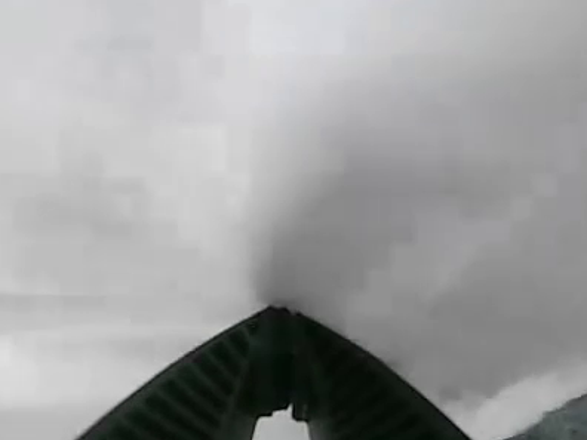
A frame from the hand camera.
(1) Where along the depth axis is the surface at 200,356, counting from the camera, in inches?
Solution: 5 in
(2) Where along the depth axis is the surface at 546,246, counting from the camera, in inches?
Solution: 5 in
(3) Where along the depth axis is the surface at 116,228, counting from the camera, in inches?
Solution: 5 in
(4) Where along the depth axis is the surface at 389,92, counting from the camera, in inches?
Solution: 4 in
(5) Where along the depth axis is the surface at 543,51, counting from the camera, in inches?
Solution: 4 in
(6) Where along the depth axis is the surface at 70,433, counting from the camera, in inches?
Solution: 7 in
